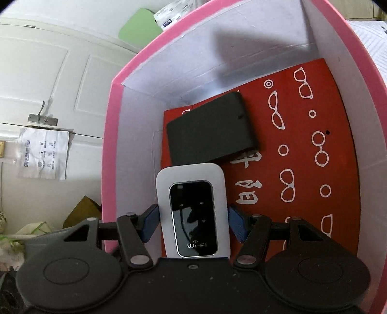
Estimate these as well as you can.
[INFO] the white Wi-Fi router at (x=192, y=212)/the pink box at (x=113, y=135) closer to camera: the white Wi-Fi router
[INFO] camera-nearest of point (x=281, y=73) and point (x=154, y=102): point (x=281, y=73)
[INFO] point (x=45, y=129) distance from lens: 778 mm
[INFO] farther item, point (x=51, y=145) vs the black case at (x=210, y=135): point (x=51, y=145)
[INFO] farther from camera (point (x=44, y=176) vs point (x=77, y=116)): point (x=77, y=116)
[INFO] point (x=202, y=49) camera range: 127 mm
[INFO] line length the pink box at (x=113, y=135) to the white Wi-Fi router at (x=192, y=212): 117 mm
